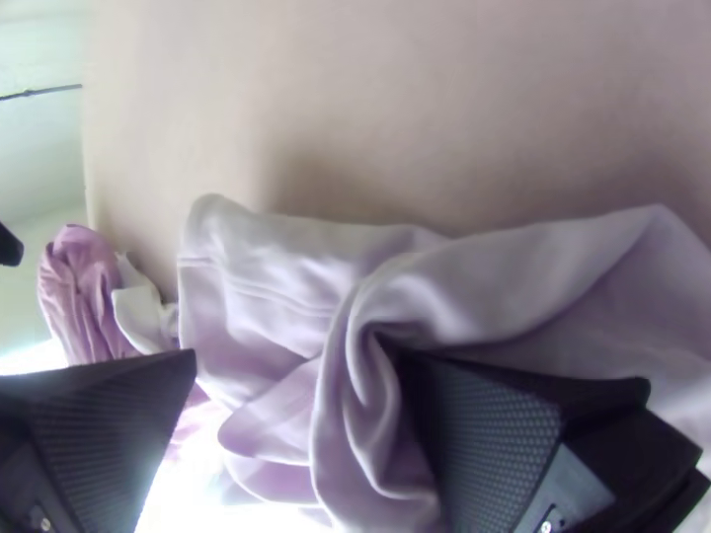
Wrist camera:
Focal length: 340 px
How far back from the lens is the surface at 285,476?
Looking through the camera, the surface at 285,476 is about 13.6 cm away.
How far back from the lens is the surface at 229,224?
Looking through the camera, the surface at 229,224 is about 12.2 cm away.
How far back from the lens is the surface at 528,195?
Looking through the camera, the surface at 528,195 is about 10.2 cm away.
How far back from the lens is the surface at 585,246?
Looking through the camera, the surface at 585,246 is about 7.2 cm away.
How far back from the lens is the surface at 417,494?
Looking through the camera, the surface at 417,494 is about 8.7 cm away.
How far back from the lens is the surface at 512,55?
Looking through the camera, the surface at 512,55 is about 8.9 cm away.
